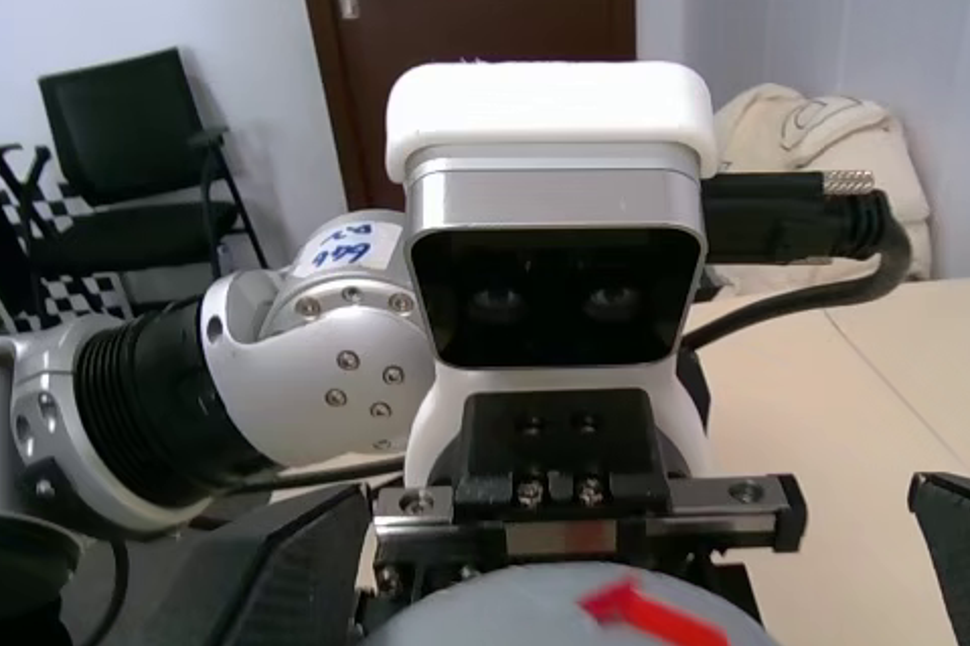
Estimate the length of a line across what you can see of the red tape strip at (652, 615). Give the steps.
Real span ≈ 1.4 cm
Edges: (595, 593), (729, 645)
Apparent span = sqrt((729 - 595)^2 + (645 - 593)^2) = 144 px
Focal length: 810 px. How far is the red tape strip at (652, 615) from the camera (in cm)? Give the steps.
Distance from the camera = focal length * real span / apparent span = 810 * 1.4 / 144 = 7.9 cm
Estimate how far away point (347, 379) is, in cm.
21.9
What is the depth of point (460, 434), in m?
0.149
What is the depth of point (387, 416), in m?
0.226
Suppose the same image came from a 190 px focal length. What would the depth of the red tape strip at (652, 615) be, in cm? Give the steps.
Distance from the camera = focal length * real span / apparent span = 190 * 1.4 / 144 = 1.8 cm
